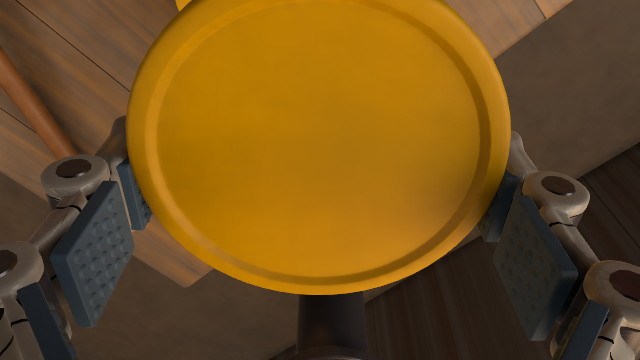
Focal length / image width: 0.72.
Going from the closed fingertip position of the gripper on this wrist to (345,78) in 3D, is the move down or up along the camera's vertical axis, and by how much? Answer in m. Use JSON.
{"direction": "up", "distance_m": 0.018}

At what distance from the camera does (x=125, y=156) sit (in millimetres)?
118

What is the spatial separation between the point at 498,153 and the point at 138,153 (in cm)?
8.8

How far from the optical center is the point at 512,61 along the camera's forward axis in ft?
4.364

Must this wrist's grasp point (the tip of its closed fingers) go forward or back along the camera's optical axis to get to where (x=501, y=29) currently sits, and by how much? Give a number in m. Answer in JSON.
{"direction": "forward", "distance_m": 0.392}

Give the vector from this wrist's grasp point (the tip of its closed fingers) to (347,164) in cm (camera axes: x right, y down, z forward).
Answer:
(0.8, 0.1, -2.2)

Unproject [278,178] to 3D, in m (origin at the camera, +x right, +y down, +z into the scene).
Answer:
(-0.011, 0.000, 0.120)

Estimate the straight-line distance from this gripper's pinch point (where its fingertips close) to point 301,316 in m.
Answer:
0.664

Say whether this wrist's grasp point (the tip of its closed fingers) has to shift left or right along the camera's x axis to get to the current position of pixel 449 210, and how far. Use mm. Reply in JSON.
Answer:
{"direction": "right", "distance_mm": 36}

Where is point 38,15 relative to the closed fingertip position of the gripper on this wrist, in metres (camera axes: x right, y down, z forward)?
(-0.316, -0.180, 0.384)

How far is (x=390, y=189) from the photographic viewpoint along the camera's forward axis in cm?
12.2

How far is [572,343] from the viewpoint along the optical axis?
78mm

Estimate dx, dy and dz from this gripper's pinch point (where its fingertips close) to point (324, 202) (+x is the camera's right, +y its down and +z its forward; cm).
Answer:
(0.2, 1.1, -1.5)

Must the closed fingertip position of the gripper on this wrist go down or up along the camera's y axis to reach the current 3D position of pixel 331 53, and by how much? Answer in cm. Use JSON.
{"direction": "up", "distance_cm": 2.2}

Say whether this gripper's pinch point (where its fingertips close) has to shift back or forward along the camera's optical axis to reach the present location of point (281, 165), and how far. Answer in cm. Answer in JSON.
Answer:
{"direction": "back", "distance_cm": 2.2}

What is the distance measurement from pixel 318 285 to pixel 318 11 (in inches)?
3.15

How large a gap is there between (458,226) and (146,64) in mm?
88

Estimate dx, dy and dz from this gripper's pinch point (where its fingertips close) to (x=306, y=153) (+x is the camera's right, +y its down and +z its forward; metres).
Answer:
(-0.003, -0.001, -0.024)

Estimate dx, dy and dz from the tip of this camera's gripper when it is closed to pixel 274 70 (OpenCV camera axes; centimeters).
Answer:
(-0.9, -1.9, -3.7)

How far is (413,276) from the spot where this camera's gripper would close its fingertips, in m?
1.762
